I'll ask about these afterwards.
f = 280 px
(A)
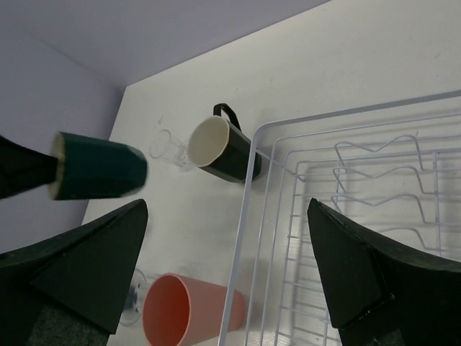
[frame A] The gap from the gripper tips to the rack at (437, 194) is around 11.4 inches.
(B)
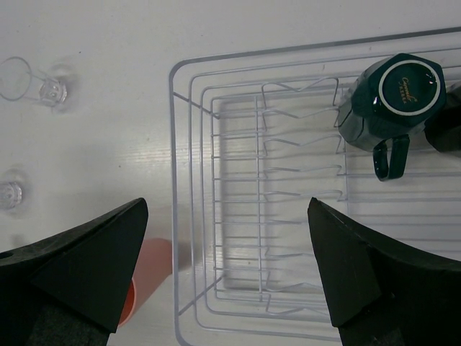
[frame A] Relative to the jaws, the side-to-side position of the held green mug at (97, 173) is 6.8 inches left.
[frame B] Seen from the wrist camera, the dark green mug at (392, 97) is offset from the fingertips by 5.3 inches right.
